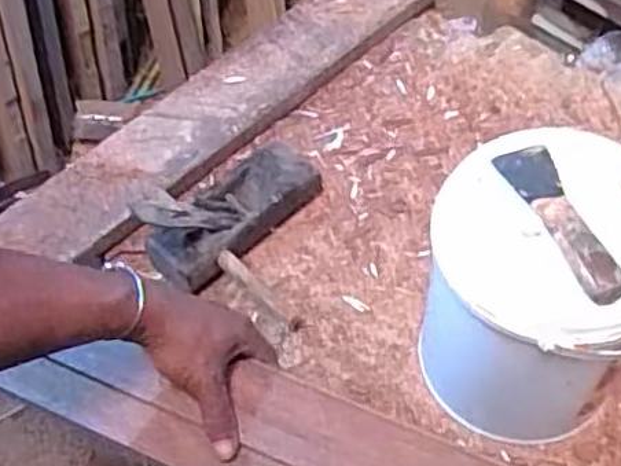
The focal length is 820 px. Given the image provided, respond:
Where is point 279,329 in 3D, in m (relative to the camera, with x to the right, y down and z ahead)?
(-0.030, 0.094, 0.796)

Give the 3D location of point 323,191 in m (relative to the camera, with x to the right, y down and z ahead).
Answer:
(0.014, -0.045, 0.903)

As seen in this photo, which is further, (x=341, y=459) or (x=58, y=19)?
(x=58, y=19)

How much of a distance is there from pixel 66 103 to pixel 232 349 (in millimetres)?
1395

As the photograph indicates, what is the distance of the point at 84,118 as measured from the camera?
1919 millimetres

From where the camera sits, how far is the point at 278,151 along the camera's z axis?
0.872 m

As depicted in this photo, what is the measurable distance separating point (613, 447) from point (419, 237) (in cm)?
27.6

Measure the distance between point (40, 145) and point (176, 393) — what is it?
1.264 m

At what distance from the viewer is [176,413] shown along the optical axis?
67.2cm

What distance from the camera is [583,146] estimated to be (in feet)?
2.101

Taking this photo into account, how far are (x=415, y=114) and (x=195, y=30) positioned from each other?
132.3 centimetres

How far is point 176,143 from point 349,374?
328 mm

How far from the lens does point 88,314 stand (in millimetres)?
548

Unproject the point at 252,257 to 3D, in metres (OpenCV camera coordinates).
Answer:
(-0.061, 0.026, 0.850)

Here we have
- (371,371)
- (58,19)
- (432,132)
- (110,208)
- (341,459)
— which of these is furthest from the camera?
(58,19)

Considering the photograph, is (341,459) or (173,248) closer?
(341,459)

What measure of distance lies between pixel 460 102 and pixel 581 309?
1.506 ft

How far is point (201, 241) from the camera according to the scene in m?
0.797

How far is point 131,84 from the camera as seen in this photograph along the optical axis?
2.083 meters

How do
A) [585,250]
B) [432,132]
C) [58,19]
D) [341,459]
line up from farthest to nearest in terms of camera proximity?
[58,19]
[432,132]
[341,459]
[585,250]

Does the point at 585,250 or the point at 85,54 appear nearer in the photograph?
the point at 585,250

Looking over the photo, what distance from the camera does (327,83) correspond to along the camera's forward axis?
0.995 metres

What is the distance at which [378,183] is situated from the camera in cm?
90.7
